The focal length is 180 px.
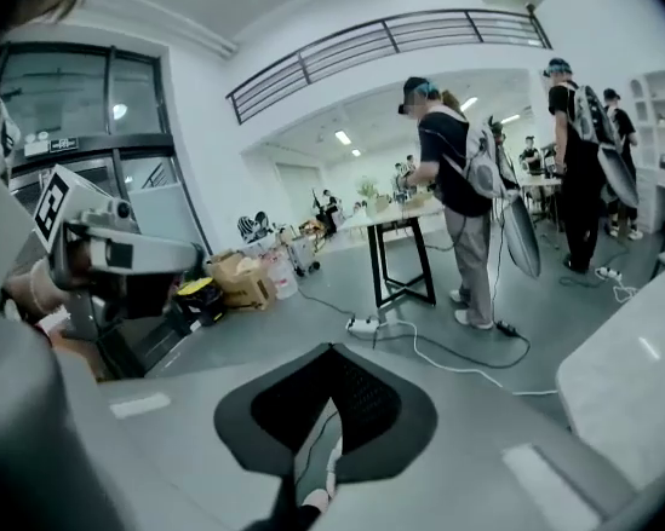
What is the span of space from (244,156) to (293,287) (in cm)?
282.0

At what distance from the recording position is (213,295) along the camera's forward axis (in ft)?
6.583

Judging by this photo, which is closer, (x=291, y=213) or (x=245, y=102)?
(x=245, y=102)

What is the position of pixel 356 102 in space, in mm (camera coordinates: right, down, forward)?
(409, -2769, 2446)

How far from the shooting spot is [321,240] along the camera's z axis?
5289mm

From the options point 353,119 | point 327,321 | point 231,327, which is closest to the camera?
point 327,321

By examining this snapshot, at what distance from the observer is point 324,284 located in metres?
2.242

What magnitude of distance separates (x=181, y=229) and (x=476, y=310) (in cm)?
336.5

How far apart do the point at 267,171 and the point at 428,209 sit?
149.78 inches

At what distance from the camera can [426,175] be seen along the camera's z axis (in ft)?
2.522

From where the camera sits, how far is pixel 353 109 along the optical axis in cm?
277.9

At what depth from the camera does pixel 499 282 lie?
1.165 m

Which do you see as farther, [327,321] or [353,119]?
[353,119]

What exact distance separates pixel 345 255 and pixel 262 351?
6.513 ft

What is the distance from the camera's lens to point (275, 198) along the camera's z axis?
12.728 feet

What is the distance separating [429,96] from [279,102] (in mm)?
2911

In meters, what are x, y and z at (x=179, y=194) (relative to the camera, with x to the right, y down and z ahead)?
(-2.293, -1.046, 2.168)

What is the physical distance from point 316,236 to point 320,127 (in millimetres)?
2728

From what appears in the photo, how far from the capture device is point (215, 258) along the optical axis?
2.148m

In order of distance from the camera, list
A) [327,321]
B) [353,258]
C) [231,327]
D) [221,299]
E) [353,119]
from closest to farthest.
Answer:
[327,321]
[231,327]
[221,299]
[353,258]
[353,119]

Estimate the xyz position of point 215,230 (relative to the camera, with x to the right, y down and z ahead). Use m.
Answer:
(-1.764, -0.513, 2.454)

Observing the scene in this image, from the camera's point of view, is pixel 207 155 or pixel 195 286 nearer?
pixel 195 286

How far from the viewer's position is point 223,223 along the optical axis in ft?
8.535
